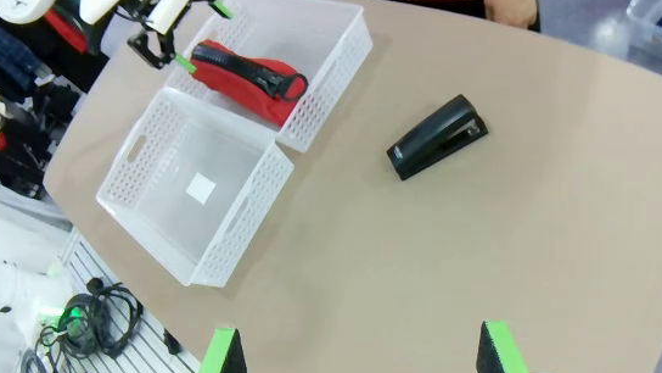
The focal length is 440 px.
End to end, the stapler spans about 4.4 in.
